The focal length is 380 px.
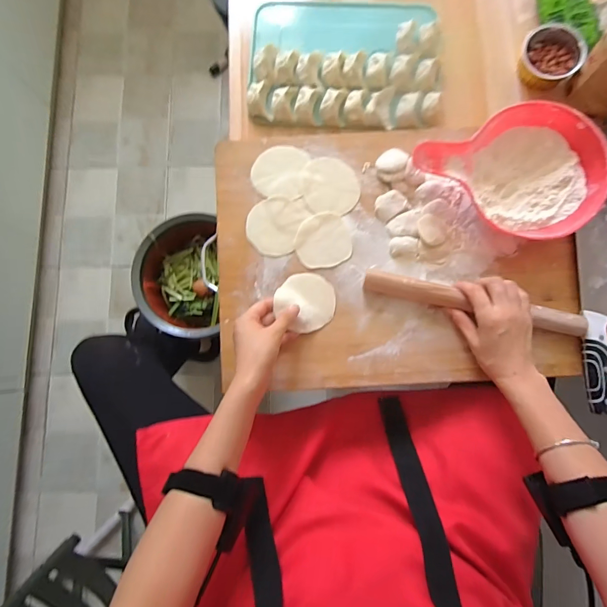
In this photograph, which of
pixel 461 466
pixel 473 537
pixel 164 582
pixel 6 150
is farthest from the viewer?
pixel 6 150

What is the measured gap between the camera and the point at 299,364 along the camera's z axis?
0.494m

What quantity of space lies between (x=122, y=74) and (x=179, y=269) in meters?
0.761

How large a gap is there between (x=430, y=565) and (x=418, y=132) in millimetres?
533

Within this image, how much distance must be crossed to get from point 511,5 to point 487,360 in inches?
21.42

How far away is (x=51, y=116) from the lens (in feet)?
3.916

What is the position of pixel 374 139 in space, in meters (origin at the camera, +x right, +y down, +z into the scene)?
(0.098, -0.229, 0.532)

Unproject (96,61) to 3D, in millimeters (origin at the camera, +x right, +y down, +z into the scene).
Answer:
(-656, -768, 1215)

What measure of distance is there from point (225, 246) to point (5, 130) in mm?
1043

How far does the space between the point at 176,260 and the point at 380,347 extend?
56.3cm

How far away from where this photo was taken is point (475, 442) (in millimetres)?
494

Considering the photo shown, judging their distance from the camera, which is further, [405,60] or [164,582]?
[405,60]

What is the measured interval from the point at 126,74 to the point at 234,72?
834 millimetres

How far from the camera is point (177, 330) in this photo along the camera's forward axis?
2.578 feet

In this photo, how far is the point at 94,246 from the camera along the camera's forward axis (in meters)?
1.103

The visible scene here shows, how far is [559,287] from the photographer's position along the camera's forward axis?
1.644ft

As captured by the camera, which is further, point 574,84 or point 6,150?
point 6,150

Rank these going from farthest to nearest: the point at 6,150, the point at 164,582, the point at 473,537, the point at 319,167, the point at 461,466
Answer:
the point at 6,150 → the point at 319,167 → the point at 461,466 → the point at 473,537 → the point at 164,582

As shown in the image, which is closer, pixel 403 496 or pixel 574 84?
pixel 403 496

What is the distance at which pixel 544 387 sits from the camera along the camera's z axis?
423 millimetres

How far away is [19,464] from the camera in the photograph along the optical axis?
108.6 centimetres

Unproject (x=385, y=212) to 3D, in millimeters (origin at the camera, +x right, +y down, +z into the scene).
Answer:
(110, -122, 513)

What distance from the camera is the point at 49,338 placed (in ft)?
3.648
